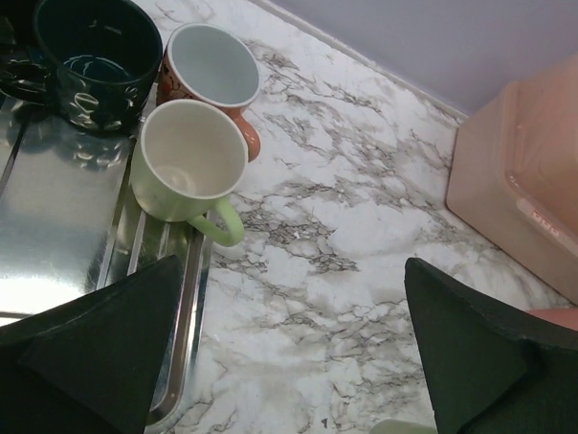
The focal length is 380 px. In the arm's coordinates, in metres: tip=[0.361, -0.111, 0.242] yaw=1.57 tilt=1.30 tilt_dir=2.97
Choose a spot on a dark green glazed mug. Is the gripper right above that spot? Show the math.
Dark green glazed mug: at (92, 65)
Where the gripper would land: (171, 322)
Offset right in the picture ≈ -0.106 m
Offset up in the picture ≈ 0.227 m
Picture right, in the arm's axes = (cos(yaw), sin(yaw)) = (cos(1.57), sin(1.57)) = (0.001, 1.000)
Picture up, in the arm's axes = (-sin(yaw), cos(yaw)) = (-1.000, 0.001)
Move = offset right · picture right + offset up · picture up = -0.106 · (0.001, 1.000) + 0.227 · (-1.000, 0.001) = (-0.227, -0.106) m
Goal = tip + move = (0.361, -0.111) + (-0.227, -0.106) = (0.134, -0.217) m
Distance to move = √((-0.227)² + (-0.106)²) = 0.251 m
Lined up (within 0.02 m)? 0.251 ≥ 0.02, so no
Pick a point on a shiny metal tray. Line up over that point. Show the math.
Shiny metal tray: at (75, 230)
Where the gripper would land: (171, 322)
Offset right in the picture ≈ -0.089 m
Offset up in the picture ≈ 0.070 m
Picture right, in the arm's axes = (cos(yaw), sin(yaw)) = (cos(1.57), sin(1.57)) = (0.001, 1.000)
Picture up, in the arm's axes = (-sin(yaw), cos(yaw)) = (-1.000, 0.001)
Move = offset right · picture right + offset up · picture up = -0.089 · (0.001, 1.000) + 0.070 · (-1.000, 0.001) = (-0.070, -0.089) m
Goal = tip + move = (0.361, -0.111) + (-0.070, -0.089) = (0.291, -0.200) m
Distance to move = √((-0.070)² + (-0.089)²) = 0.113 m
Lined up before the move (within 0.02 m)? 0.113 ≥ 0.02, so no
